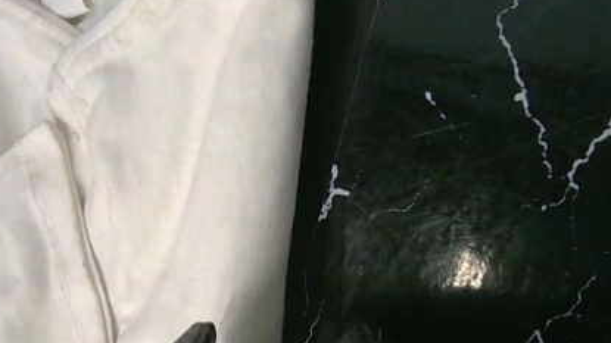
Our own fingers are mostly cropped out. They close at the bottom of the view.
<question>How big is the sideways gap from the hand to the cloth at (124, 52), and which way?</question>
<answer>Roughly 5.1 centimetres to the left.</answer>
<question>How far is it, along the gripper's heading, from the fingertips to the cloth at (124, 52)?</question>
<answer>Roughly 9.1 centimetres ahead of the tips.</answer>
